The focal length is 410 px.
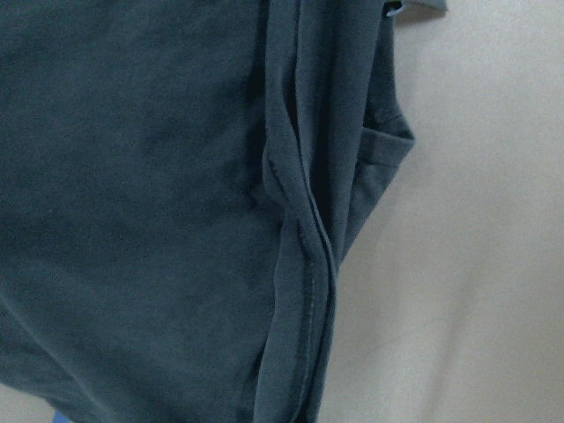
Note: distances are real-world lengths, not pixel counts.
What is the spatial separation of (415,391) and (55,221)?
8.43 inches

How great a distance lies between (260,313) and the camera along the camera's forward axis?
21.0 centimetres

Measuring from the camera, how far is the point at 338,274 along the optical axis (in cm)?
21.3

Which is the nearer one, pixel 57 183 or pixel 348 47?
pixel 348 47

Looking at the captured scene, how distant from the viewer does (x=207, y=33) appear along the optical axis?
0.700ft

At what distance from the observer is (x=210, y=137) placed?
0.21 metres

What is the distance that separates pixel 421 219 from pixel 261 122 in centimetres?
9.9

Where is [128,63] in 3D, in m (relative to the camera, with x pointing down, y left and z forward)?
(-0.079, 0.083, 0.219)

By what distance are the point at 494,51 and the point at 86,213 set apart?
0.766ft

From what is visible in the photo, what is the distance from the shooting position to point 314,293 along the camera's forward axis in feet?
0.64

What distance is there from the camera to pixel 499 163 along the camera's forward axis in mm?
213

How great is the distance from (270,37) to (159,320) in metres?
0.16

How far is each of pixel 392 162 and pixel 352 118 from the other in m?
0.03

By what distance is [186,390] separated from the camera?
0.708 feet

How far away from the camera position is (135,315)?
0.701ft

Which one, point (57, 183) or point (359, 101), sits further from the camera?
point (57, 183)

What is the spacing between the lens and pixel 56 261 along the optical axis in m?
0.22

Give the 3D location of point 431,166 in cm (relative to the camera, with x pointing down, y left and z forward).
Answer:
(-2.3, -7.8, 21.5)

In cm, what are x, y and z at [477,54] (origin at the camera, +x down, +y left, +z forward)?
(-8.2, -10.2, 21.4)

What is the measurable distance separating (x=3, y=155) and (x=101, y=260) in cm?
8.1
